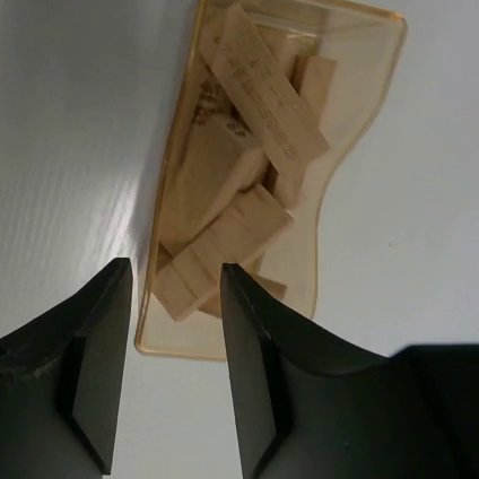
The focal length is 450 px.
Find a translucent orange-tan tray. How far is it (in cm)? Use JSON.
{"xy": [358, 35], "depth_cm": 22.7}
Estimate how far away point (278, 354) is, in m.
0.076
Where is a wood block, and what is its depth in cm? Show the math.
Pixel: (243, 231)
Edges: (164, 306), (275, 200)
Span in the image = √((275 − 164)² + (306 − 200)²) = 153 px
Physical span ≈ 7.6 cm
Distance = focal length × physical span ÷ span in the image = 450 × 7.6 ÷ 153 = 22.4 cm
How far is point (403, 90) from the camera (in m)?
0.240
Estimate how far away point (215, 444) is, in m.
0.307
